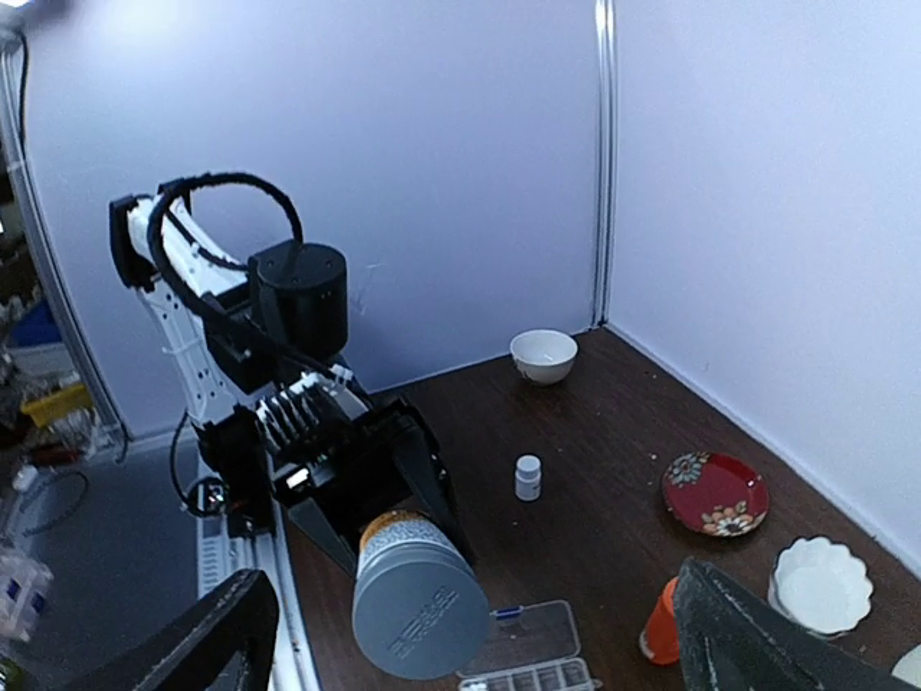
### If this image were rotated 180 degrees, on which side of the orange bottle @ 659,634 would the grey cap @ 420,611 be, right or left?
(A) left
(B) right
B

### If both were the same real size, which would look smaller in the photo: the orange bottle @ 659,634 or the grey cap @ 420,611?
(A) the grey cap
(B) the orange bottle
B

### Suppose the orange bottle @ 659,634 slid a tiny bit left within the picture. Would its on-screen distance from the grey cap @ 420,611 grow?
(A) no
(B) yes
A

